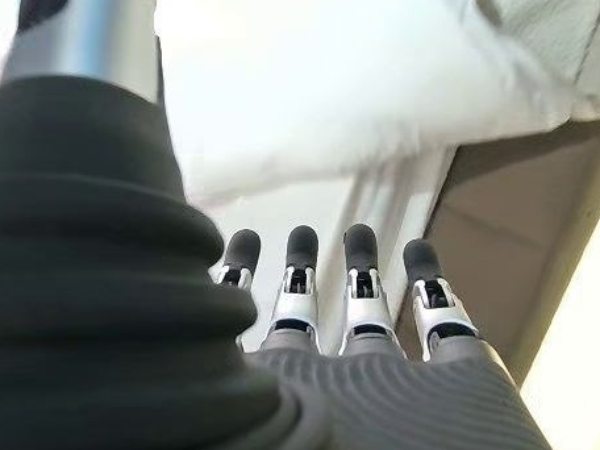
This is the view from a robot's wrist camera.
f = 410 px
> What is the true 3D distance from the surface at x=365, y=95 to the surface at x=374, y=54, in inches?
Roughly 2.0 in
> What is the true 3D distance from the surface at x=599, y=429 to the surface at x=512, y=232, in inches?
Roughly 12.1 in
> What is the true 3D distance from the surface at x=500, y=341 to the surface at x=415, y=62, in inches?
Roughly 14.2 in
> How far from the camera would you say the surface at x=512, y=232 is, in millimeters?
Roughly 546 mm
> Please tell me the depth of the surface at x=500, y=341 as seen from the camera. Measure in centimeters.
Roughly 54.3 cm
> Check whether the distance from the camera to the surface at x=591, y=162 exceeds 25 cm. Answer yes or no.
Yes
